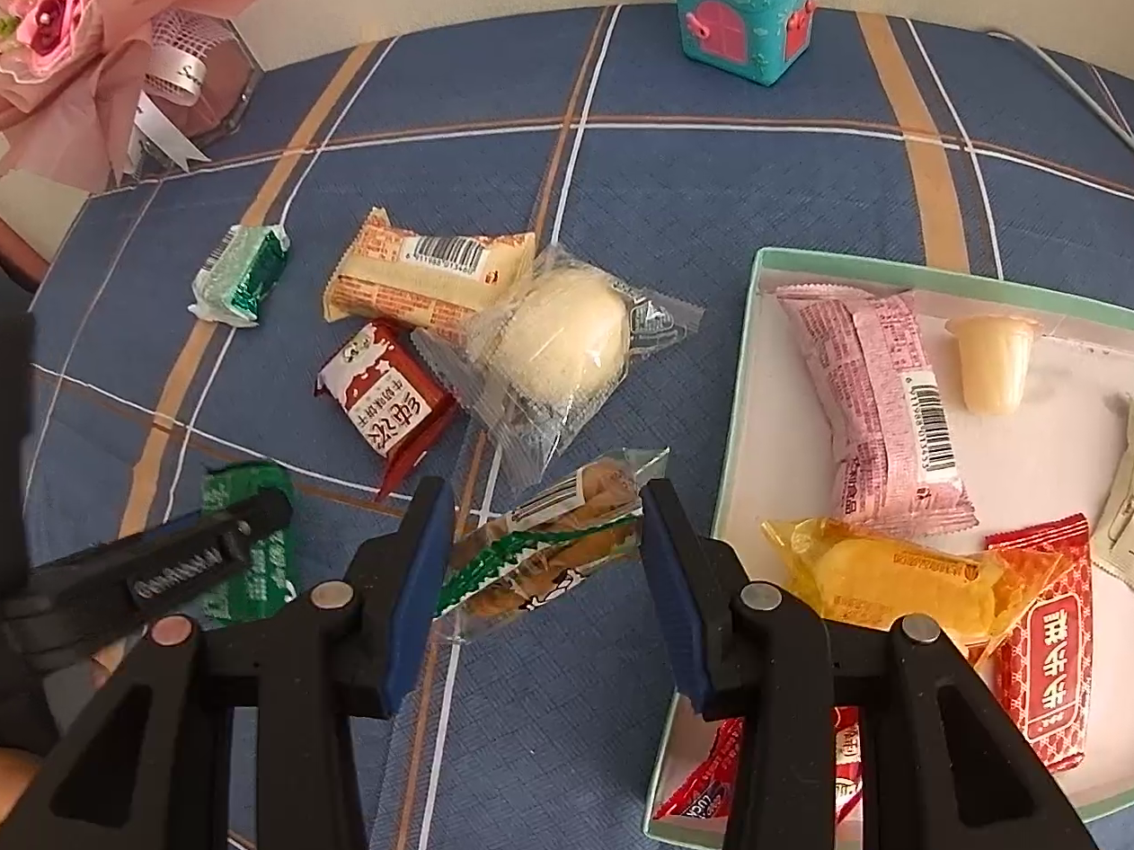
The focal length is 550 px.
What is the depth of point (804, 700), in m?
0.052
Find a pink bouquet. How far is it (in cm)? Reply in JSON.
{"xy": [152, 26], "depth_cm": 26.8}
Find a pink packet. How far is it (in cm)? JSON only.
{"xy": [896, 476], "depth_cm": 15.3}
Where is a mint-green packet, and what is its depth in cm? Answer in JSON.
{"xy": [257, 594], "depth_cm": 18.9}
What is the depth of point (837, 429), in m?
0.181
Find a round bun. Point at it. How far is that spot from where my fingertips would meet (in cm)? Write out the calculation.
Where the fingertips would meet: at (543, 497), depth ~ 12.9 cm
Round bun: at (562, 347), depth ~ 20.1 cm
Forward = object depth - fingertip depth = 20.1 - 12.9 = 7.2 cm
Right of the fingertips ~ 0.7 cm
Down from the fingertips ~ -3.6 cm
Distance = sqrt(forward**2 + right**2 + down**2) = sqrt(7.2**2 + 0.7**2 + (-3.6)**2) = 8.1 cm
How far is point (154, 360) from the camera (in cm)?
32.3
